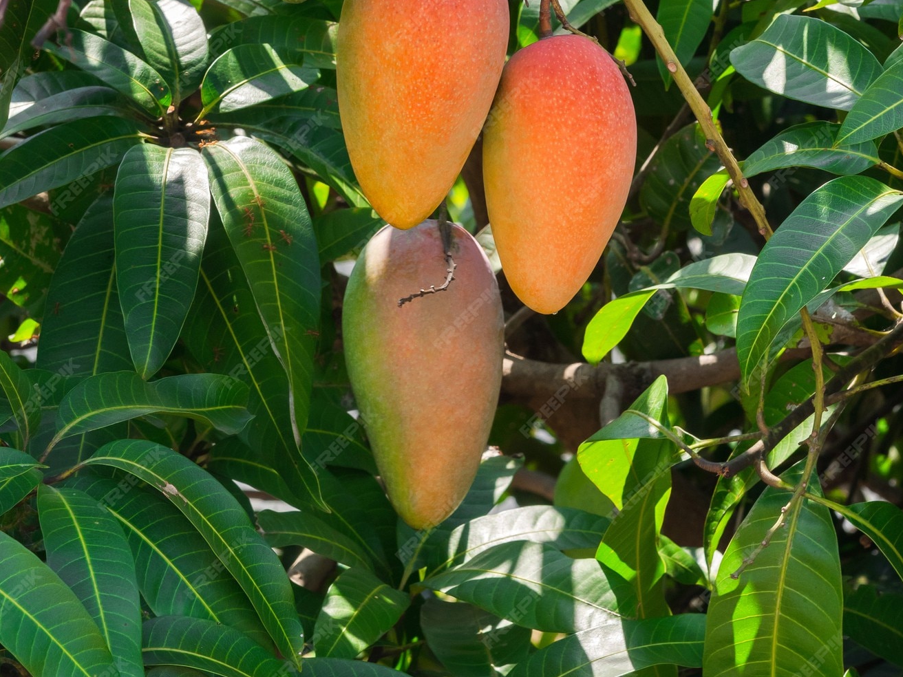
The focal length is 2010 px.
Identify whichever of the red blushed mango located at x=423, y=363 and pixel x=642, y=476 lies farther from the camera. Pixel x=642, y=476.
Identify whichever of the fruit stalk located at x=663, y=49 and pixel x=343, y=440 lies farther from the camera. Pixel x=343, y=440.
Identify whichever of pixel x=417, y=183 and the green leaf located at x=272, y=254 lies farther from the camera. The green leaf located at x=272, y=254.
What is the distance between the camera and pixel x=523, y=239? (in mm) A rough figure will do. 805 millimeters.
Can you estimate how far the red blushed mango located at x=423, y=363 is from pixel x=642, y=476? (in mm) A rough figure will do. 204 millimeters.
